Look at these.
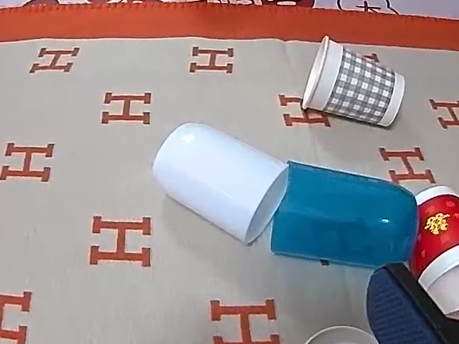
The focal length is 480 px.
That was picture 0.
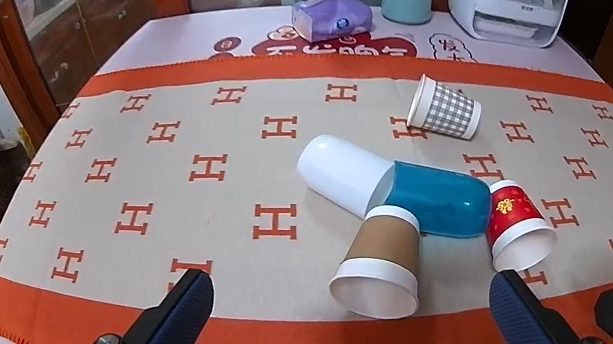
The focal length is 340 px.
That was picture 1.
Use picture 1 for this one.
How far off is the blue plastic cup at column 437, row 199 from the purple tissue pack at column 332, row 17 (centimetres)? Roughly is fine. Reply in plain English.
They're about 44 cm apart.

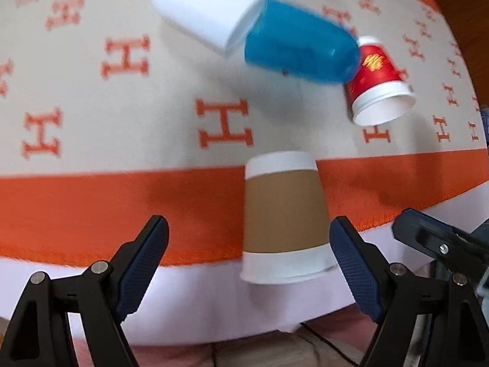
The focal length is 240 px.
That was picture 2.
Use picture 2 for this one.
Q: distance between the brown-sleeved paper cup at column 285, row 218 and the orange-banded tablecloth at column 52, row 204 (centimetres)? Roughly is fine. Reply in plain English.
19 cm

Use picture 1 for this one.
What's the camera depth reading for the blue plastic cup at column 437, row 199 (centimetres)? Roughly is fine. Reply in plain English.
That's 31 cm.

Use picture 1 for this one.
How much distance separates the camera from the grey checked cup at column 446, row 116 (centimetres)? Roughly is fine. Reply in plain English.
Close to 41 cm.

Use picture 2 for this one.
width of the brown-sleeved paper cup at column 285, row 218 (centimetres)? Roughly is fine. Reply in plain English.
It's about 6 cm across.

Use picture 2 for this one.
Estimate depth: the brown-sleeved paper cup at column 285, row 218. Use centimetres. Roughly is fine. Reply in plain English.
Around 14 cm.

